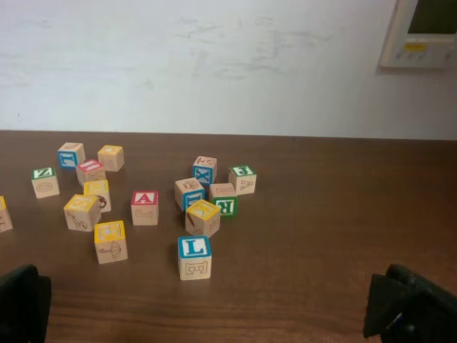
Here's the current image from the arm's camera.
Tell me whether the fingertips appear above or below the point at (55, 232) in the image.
below

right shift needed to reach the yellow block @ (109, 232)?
nope

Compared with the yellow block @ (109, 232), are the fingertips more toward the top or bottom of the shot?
bottom

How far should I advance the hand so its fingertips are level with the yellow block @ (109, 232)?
roughly 19.4 cm

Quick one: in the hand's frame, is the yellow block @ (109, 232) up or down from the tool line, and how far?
12.1 cm down

